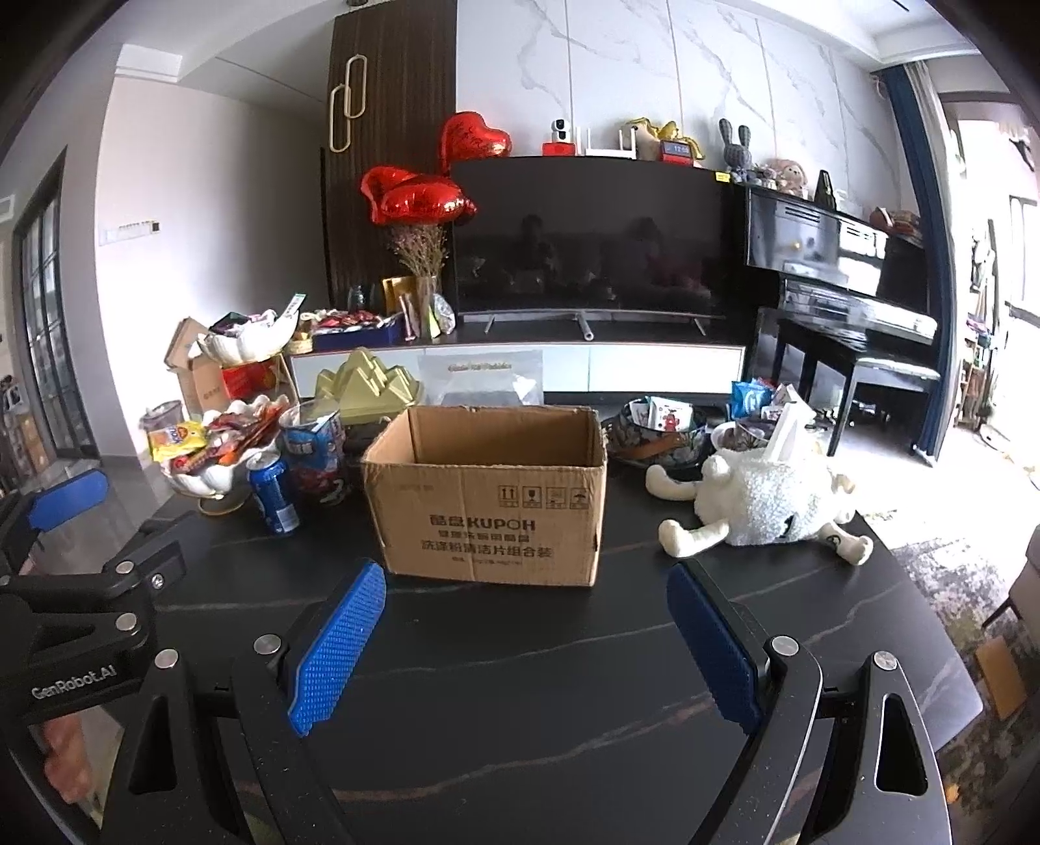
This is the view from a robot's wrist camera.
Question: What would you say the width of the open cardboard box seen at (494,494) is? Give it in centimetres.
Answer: 23.1 centimetres

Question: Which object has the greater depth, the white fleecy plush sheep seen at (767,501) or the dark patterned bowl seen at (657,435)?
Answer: the dark patterned bowl

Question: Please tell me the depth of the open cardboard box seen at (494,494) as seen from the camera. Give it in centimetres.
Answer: 36.0 centimetres

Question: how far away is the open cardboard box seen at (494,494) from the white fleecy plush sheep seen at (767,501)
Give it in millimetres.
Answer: 322 millimetres

